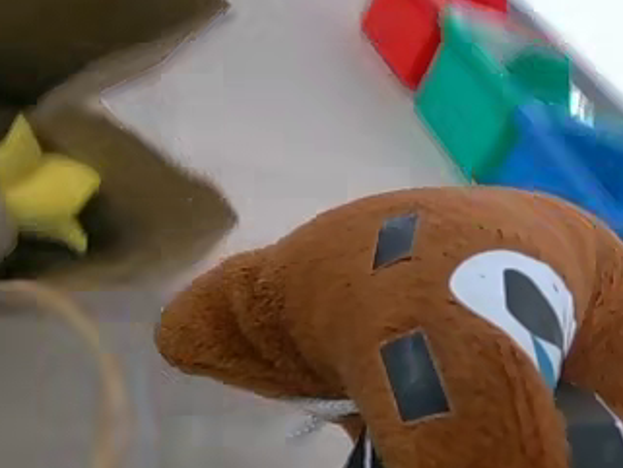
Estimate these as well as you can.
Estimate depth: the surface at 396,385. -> 3 inches or so.
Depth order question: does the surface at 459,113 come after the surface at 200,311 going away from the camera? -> yes
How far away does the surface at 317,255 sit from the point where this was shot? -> 4 inches, roughly.
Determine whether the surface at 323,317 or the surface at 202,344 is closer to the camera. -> It's the surface at 323,317.
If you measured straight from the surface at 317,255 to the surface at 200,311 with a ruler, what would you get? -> ~1 inch
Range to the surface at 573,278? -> About 4 inches from the camera.
